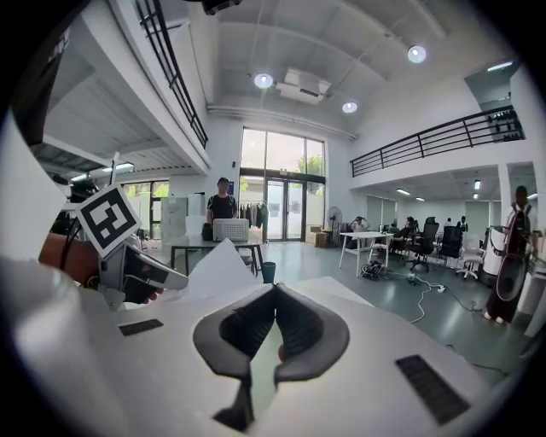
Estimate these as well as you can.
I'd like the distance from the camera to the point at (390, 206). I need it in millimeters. I'd estimate 7121 millimeters.
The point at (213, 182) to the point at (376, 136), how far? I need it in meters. That's roughly 7.825 meters.
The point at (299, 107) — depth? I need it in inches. Looks like 207.2 inches.
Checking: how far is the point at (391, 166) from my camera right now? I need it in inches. Its depth is about 165.7 inches.
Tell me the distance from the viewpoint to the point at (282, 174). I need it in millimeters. The camera is 5877 millimeters from the point at (282, 174).
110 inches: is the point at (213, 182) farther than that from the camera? Yes
